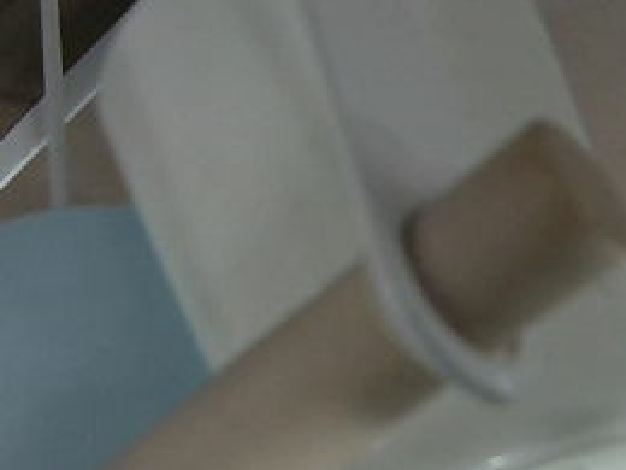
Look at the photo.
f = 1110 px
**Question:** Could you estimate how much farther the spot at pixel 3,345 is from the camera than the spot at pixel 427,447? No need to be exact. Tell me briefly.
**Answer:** By about 2 inches.

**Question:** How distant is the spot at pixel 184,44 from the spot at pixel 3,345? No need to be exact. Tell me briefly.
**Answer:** About 2 inches.

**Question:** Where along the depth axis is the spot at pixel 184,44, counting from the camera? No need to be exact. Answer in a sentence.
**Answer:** I'd estimate 6 inches.

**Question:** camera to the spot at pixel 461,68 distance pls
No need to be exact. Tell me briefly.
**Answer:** Around 6 inches.

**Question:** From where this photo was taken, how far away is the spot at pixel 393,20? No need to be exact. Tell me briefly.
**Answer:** Looks like 4 inches.

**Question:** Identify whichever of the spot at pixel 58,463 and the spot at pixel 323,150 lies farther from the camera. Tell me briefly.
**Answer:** The spot at pixel 58,463.

